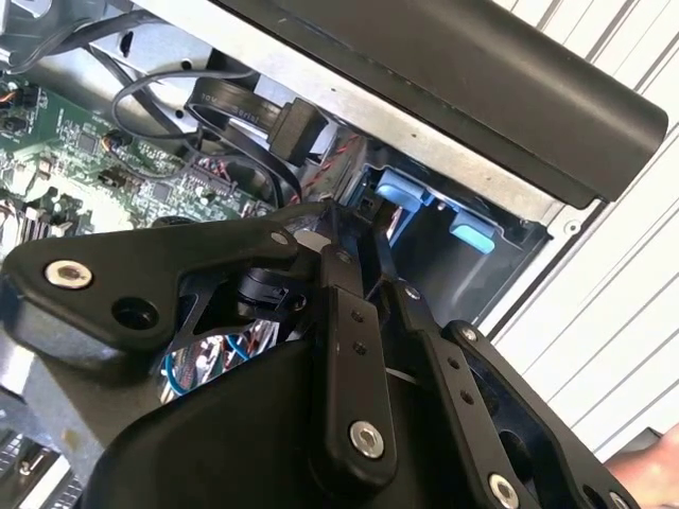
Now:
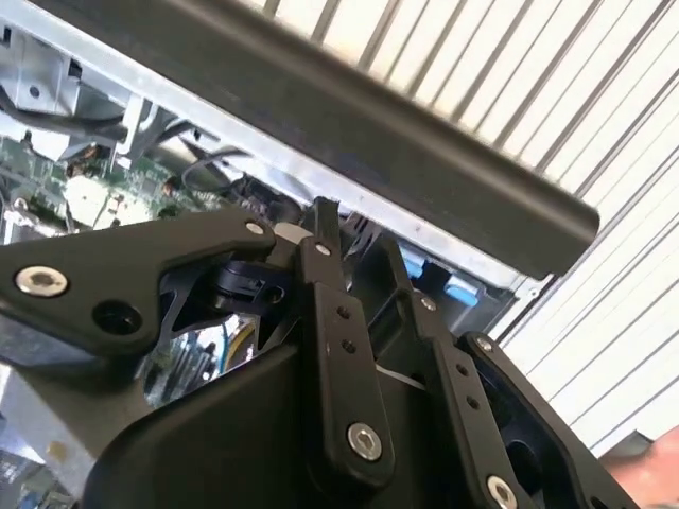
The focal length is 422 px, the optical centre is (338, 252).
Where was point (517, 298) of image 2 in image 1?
[550, 236]
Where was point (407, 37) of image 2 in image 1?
out of view
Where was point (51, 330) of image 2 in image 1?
on the gripper
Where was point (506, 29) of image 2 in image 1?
out of view
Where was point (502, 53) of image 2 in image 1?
out of view
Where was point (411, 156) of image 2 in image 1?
[408, 23]
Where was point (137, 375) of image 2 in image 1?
on the gripper
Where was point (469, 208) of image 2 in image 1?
[489, 103]
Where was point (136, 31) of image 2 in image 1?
out of view
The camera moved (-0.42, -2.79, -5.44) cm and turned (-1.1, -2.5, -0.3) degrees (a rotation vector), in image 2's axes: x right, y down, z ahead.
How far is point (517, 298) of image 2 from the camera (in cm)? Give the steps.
Match in image 1: (550, 236)
Lens distortion: small
With the camera's turn undone = (550, 236) rotated by (1.1, 2.5, 0.3) degrees = (574, 229)
Disparity in y = 229 - 298 = -69 px
Pixels from centre = 229 - 252 = -23 px
Depth = (focal length * move down - pixels from centre * move ahead) / disparity = (422 * (-2.79) - (-23) * (-5.44)) / (-69) = (-1177.38 - 125.12) / (-69) = -1302.5 / (-69) = 18.9 cm
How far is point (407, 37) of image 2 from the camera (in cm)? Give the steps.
Match in image 1: out of view, so can't triangulate
Depth by eye ≈ 28.7 cm
